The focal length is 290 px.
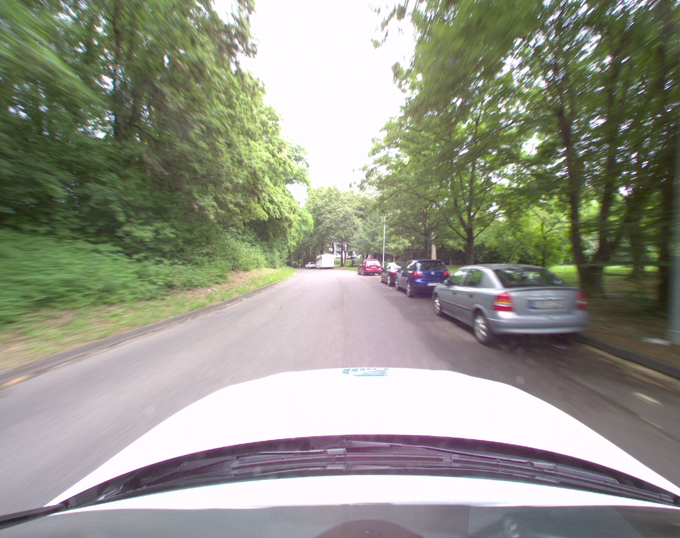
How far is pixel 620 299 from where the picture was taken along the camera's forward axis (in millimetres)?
5941

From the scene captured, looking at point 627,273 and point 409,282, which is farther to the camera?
point 409,282

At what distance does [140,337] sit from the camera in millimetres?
6110

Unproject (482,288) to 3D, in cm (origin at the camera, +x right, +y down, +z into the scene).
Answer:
(264, 34, 515)

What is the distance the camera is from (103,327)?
6.08 meters

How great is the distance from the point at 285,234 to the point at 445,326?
23.8 m

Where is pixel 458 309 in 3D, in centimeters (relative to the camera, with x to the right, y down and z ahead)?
(263, 88, 624)

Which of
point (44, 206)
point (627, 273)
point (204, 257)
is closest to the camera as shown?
point (627, 273)

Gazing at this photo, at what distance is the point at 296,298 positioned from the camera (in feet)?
38.9

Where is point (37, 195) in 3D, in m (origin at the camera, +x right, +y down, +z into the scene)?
(-8.55, -2.07, 8.89)

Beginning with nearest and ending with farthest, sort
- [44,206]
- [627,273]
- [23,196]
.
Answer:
1. [627,273]
2. [23,196]
3. [44,206]

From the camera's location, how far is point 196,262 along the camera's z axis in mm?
13719

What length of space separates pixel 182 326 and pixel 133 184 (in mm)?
5840

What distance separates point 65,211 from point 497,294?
41.1 ft

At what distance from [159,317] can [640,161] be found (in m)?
11.5

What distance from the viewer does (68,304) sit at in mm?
6741

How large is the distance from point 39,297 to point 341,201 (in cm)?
5502

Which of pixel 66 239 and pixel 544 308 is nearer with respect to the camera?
pixel 544 308

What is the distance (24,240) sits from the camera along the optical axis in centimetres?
835

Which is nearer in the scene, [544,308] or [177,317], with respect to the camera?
[544,308]

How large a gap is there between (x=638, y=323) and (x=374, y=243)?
3331 cm

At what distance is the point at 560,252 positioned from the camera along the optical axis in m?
23.9

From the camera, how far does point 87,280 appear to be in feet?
23.5
